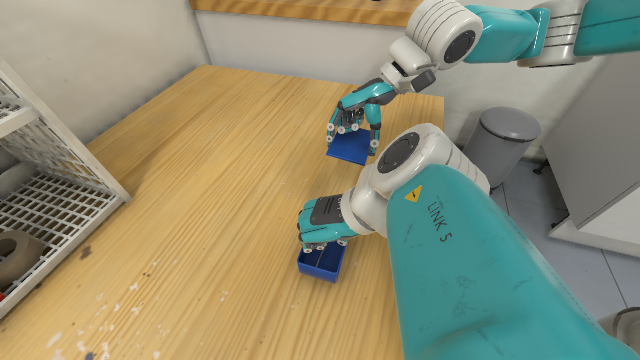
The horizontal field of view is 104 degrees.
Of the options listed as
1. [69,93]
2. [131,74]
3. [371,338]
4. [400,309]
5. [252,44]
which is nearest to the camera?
[400,309]

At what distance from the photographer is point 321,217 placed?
0.238 metres

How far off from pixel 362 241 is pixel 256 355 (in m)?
0.177

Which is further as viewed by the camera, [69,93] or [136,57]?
[136,57]

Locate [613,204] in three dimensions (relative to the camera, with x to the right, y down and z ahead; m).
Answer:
(1.031, 0.086, 0.888)

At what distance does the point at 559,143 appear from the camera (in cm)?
123.3

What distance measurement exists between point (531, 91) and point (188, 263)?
159.0 centimetres

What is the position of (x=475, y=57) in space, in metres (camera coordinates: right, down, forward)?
(0.185, -0.146, 0.301)

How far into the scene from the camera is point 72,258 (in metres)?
0.333

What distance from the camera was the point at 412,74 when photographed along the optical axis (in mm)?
281

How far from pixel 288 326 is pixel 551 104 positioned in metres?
1.606

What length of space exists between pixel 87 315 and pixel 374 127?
40.0 cm

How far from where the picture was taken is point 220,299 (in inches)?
11.63

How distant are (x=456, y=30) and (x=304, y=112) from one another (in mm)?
348

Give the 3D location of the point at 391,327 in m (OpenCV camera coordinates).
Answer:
(0.077, 0.159, 0.273)

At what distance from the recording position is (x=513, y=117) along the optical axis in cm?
113.7

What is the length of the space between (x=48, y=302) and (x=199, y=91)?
488mm

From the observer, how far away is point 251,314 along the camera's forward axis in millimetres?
284

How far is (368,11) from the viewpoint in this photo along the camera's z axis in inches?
21.82

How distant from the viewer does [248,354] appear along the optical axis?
0.259m

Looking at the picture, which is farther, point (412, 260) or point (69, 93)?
point (69, 93)

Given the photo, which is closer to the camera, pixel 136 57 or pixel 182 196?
pixel 182 196

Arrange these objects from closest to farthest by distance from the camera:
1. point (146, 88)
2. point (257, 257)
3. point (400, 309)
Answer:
point (400, 309) → point (257, 257) → point (146, 88)
